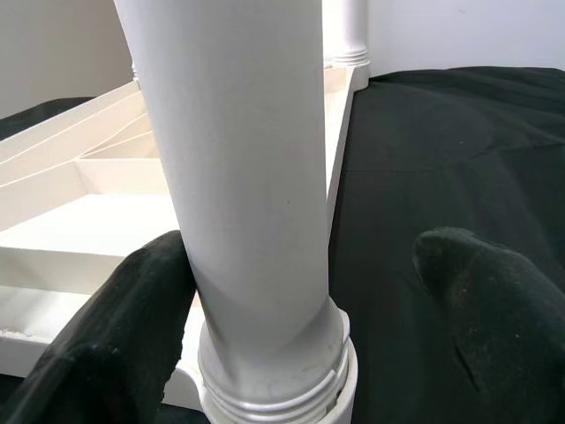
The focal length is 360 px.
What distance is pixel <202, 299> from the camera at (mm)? 86 mm.
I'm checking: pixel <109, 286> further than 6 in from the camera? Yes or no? No.
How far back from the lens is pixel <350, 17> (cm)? 46 cm.
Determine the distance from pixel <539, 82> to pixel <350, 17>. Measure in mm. 244 mm.
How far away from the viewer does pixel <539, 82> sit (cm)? 43 cm.
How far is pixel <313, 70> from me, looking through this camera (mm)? 68 mm.
